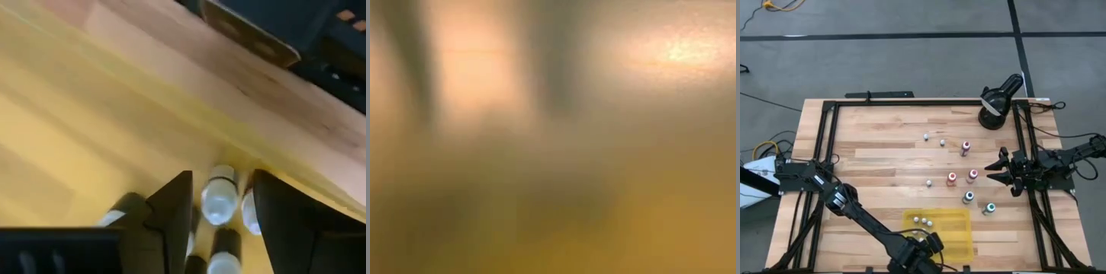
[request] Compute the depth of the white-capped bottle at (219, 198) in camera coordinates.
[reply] 4.5 inches.
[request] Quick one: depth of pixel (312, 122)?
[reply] 5.1 inches.
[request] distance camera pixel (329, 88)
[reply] 4.9 inches.
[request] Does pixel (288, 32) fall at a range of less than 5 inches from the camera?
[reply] Yes.
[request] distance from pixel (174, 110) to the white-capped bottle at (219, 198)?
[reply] 2.4 inches.
